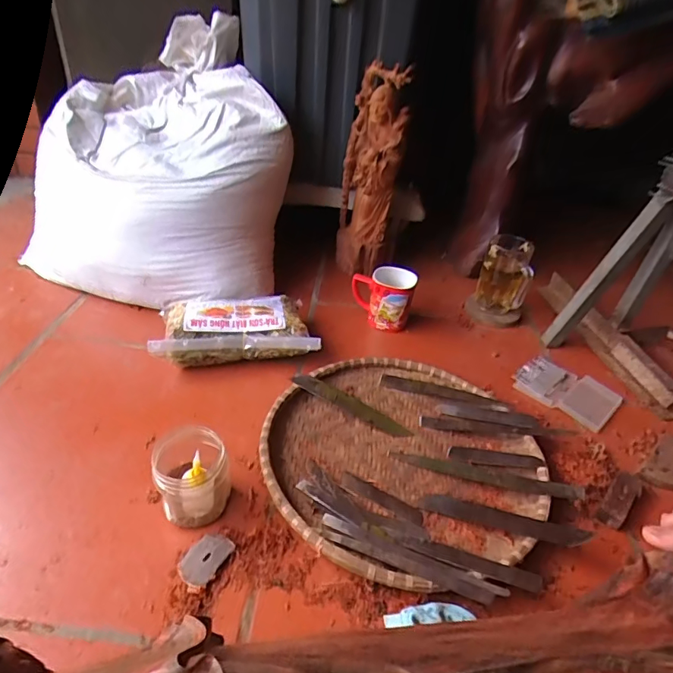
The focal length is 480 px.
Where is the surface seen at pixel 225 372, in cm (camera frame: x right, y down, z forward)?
(-16.4, 5.3, 70.2)

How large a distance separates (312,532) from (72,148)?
0.76 meters

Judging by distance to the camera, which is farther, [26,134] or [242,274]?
[26,134]

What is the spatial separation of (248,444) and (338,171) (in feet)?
2.17

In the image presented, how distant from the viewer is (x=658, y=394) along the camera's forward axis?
728 millimetres

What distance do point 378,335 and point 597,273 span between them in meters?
0.36

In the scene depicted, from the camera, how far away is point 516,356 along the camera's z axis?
0.82m

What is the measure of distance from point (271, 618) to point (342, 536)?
0.329ft

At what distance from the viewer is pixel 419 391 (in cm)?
69.7

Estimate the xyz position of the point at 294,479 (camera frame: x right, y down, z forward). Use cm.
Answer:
(-4.9, 16.7, 55.9)

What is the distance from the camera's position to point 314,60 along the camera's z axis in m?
0.89

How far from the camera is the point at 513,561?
1.563ft

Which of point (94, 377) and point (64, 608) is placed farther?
point (94, 377)

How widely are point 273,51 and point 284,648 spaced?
0.95m

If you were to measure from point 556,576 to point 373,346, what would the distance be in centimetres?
44.7

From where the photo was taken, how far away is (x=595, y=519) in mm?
556

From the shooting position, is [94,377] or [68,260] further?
[68,260]

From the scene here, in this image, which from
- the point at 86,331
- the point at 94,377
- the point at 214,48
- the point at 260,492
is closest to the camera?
the point at 260,492

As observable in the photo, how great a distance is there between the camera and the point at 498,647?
8.96 inches

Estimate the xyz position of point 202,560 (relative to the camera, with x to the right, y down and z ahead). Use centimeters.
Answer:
(-13.3, 22.3, 47.1)

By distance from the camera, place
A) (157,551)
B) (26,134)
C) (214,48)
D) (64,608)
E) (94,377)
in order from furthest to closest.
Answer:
1. (26,134)
2. (214,48)
3. (94,377)
4. (157,551)
5. (64,608)

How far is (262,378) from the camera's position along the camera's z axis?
699mm

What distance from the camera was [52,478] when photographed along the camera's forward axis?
21.20 inches
